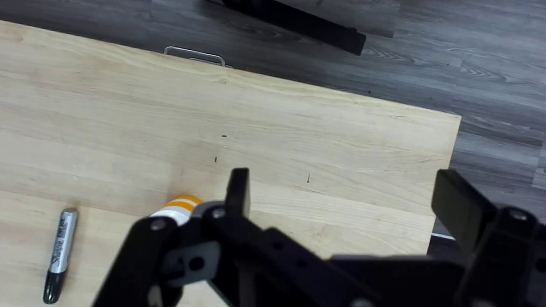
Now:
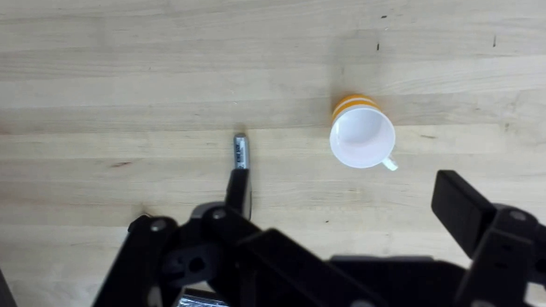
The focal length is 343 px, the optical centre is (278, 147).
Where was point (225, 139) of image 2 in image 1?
[55, 210]
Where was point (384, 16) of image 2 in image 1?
[224, 135]
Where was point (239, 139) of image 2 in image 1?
[66, 214]
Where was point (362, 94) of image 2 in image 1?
[195, 197]
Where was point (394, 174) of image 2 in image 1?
hidden
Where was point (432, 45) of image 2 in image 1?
[260, 169]
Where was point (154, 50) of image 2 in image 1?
[8, 109]
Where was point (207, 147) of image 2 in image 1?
[33, 215]
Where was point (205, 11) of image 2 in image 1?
[68, 90]
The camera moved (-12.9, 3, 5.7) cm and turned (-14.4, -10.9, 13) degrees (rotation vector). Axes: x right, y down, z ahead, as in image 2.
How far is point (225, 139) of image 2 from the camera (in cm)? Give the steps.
Same point in image 1: (55, 210)
Lens distortion: small
Without the rotation = (55, 210) rotated by (14.4, 10.9, -13) degrees = (151, 158)
Disparity in x = 151 - 225 = -74 px
Pixels from centre = 151 - 278 = -127 px
Depth = (focal length · move right - pixels from centre · move ahead) / disparity = (343 · (-12.9) - (-127) · 5.7) / (-74) = (-4424.7 - (-723.9)) / (-74) = -3700.8 / (-74) = 50.0 cm
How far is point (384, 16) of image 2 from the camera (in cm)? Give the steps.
Same point in image 1: (224, 135)
Lens distortion: small
Without the rotation = (224, 135) rotated by (14.4, 10.9, -13) degrees = (277, 53)
Disparity in x = 277 - 384 = -107 px
Pixels from centre = 277 - 278 = -1 px
Depth = (focal length · move right - pixels from centre · move ahead) / disparity = (343 · (-12.9) - (-1) · 5.7) / (-107) = (-4424.7 - (-5.7)) / (-107) = -4419 / (-107) = 41.3 cm
